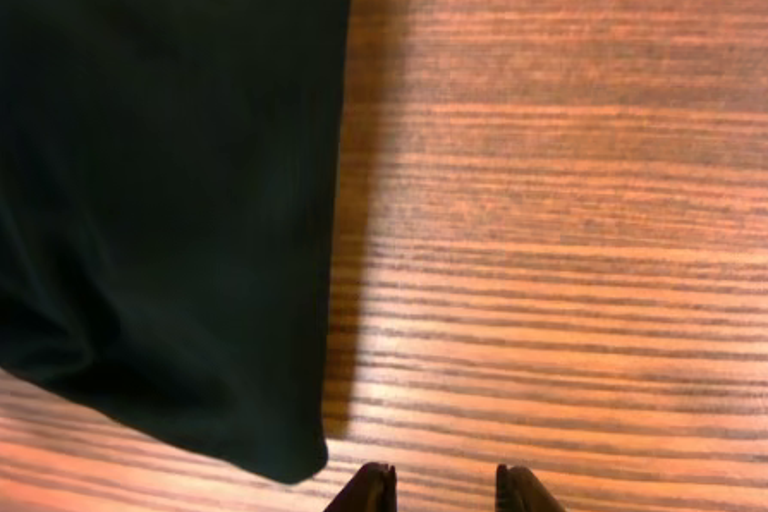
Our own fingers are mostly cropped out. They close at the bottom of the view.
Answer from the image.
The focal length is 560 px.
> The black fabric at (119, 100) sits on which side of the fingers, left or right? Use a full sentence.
Aligning the TCP with the black fabric at (119, 100) requires a shift to the left.
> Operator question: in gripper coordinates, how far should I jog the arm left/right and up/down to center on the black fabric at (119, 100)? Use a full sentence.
In the gripper's own frame, pointing the fingers straight at the black fabric at (119, 100) calls for a shift of 3.7 in left and 2.1 in up.
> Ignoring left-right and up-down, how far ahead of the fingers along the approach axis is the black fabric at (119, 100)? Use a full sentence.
To be level with the black fabric at (119, 100), the gripper must still advance 3.6 in.
